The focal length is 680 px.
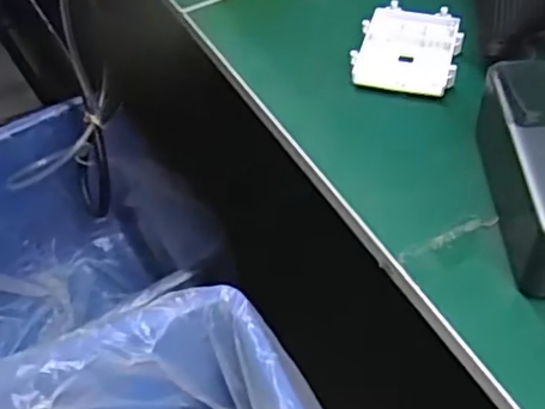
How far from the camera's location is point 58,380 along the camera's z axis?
0.499m

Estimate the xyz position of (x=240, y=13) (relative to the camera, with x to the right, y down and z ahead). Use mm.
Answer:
(-23, -140, 504)

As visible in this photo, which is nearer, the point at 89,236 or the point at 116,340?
the point at 116,340

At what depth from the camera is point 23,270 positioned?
46.18 inches

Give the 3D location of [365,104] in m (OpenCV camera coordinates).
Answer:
(0.061, -0.065, 0.438)

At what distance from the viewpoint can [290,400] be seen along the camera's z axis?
491mm

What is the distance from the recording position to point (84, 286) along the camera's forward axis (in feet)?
3.868

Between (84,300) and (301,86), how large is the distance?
0.827 meters

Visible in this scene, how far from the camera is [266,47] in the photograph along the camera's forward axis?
0.475 meters

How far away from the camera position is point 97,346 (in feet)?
1.715

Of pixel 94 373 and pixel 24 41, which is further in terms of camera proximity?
pixel 24 41

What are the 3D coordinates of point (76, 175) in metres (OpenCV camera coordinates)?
(-0.296, -0.043, 1.050)

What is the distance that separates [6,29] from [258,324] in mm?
998

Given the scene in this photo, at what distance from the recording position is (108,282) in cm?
118.9

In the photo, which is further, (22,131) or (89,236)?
(89,236)

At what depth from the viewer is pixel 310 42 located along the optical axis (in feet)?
1.550

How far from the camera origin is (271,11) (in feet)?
1.649

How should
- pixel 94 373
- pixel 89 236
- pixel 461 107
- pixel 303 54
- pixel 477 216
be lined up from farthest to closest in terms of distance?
pixel 89 236 → pixel 94 373 → pixel 303 54 → pixel 461 107 → pixel 477 216

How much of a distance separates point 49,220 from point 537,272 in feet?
3.061

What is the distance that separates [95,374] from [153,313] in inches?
2.48

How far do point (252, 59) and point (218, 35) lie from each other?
0.038 metres

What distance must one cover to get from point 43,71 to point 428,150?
1.126 meters

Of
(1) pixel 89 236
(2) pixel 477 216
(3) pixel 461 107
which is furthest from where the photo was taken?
(1) pixel 89 236
